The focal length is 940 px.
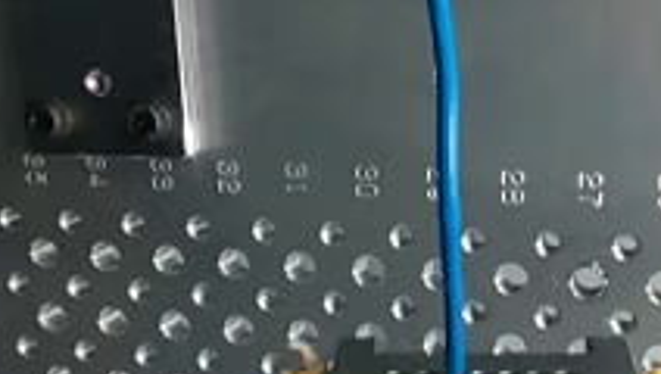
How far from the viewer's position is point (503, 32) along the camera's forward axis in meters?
0.233

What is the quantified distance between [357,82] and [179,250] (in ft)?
0.240

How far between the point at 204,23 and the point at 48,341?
111 millimetres

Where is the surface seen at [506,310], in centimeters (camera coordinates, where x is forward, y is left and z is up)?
(24.6, -4.7, -3.3)

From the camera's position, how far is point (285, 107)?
25.8cm

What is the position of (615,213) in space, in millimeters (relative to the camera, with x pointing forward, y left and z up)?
(231, -72, -6)

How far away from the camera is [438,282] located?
25.3 centimetres

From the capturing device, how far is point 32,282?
0.972ft

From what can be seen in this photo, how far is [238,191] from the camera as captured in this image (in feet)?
0.876

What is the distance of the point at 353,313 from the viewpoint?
10.30 inches

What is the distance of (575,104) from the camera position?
9.06 inches

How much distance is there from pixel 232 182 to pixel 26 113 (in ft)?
0.197

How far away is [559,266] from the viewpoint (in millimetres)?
239

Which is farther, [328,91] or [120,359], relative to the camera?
[120,359]

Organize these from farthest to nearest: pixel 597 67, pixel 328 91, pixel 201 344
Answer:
pixel 201 344
pixel 328 91
pixel 597 67

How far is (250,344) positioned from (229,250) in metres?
0.028

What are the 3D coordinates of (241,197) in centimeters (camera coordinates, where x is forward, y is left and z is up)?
(26.7, 2.4, -0.3)

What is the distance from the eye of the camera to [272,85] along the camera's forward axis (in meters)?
0.257

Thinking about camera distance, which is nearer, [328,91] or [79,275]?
[328,91]

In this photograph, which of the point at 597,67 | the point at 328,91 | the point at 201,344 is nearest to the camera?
the point at 597,67

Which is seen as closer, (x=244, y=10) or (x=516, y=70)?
(x=516, y=70)

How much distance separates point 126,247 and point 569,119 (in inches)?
5.24

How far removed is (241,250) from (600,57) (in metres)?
0.112
